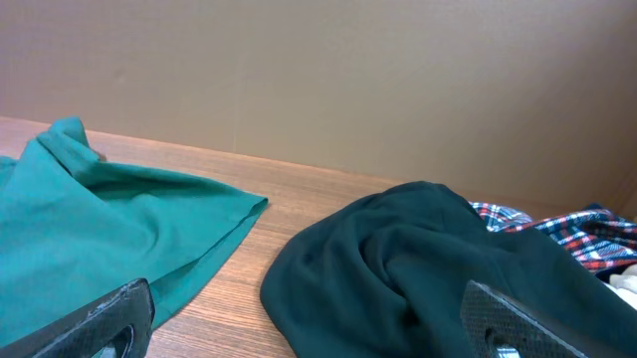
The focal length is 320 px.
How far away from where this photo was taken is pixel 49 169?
39.8 centimetres

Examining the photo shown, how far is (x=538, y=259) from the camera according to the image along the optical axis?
0.798 ft

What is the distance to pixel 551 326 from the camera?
0.215ft

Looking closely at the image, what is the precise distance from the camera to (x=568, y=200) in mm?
596

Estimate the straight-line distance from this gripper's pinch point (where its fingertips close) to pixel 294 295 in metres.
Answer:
0.22

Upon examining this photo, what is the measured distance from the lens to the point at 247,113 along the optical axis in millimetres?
606

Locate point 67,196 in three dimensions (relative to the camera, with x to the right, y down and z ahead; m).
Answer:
(-0.291, 0.021, 0.375)

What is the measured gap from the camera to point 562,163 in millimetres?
568

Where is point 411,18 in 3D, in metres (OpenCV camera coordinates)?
(0.150, -0.249, 0.499)

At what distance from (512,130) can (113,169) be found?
63.1 centimetres

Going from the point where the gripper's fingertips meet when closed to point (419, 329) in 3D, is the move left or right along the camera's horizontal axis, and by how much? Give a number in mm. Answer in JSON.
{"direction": "right", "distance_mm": 78}

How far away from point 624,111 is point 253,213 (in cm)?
60.9

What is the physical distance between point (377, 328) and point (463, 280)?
0.08 meters

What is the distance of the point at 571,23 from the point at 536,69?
71 mm

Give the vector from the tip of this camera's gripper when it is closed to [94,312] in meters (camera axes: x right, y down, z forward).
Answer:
(-0.048, -0.005, -0.025)

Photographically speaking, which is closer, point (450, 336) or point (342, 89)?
point (450, 336)

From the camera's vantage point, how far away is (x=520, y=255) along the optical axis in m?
0.25

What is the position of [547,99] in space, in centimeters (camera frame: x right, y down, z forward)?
(38.2, -12.9, 52.4)

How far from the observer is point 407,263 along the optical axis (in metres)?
0.28

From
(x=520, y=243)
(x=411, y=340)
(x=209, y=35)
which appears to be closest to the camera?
(x=411, y=340)

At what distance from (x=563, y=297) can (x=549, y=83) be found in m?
0.42

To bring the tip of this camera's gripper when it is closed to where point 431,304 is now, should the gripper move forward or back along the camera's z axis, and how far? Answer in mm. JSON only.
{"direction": "forward", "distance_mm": 144}

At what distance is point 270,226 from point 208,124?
29.2 cm

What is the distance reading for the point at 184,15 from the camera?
542mm

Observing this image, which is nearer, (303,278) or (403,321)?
(403,321)

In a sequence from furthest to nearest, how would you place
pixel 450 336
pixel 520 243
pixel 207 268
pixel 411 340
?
pixel 207 268 → pixel 520 243 → pixel 411 340 → pixel 450 336

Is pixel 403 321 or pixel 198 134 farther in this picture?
pixel 198 134
